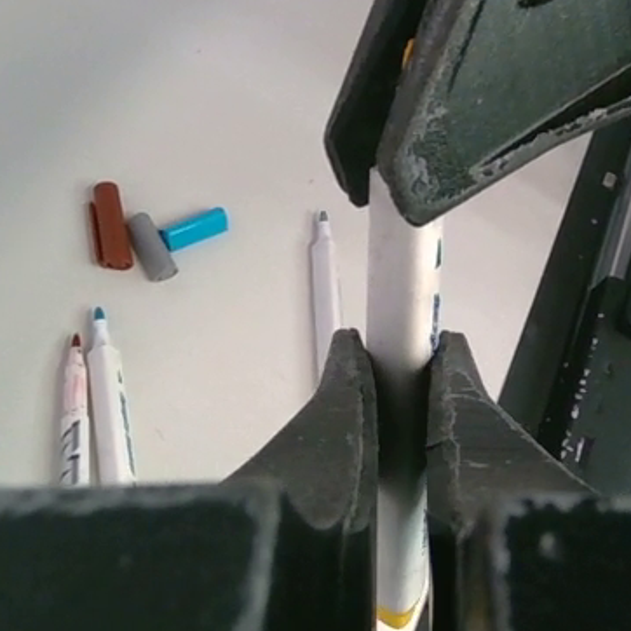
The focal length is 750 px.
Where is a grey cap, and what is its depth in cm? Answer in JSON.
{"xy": [154, 257], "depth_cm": 33.2}
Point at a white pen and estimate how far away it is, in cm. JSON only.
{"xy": [107, 379], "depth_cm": 29.7}
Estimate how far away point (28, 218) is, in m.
0.322
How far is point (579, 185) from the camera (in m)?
0.486
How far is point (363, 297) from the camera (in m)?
0.374
